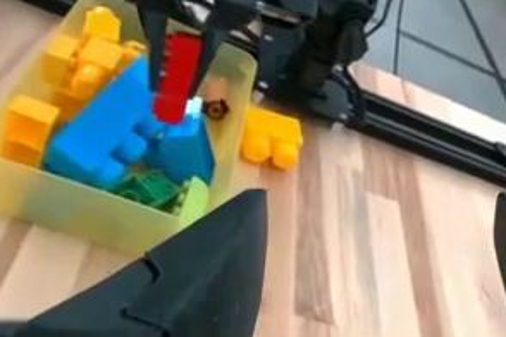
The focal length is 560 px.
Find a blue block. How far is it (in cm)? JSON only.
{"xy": [102, 141], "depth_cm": 44.1}
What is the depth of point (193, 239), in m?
0.081
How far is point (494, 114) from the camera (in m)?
3.254
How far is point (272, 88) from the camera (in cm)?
67.9
